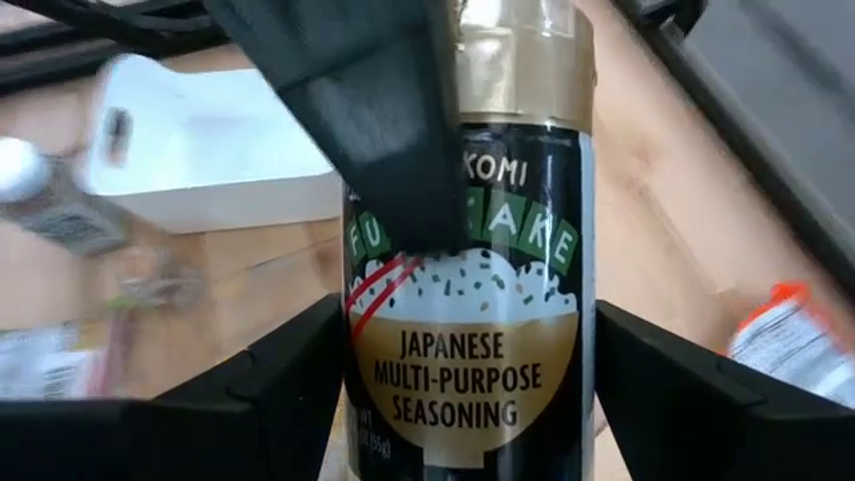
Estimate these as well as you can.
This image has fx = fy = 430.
how far to the seasoning jar at (466, 333) from the fingertips
A rough figure will do.
3 cm
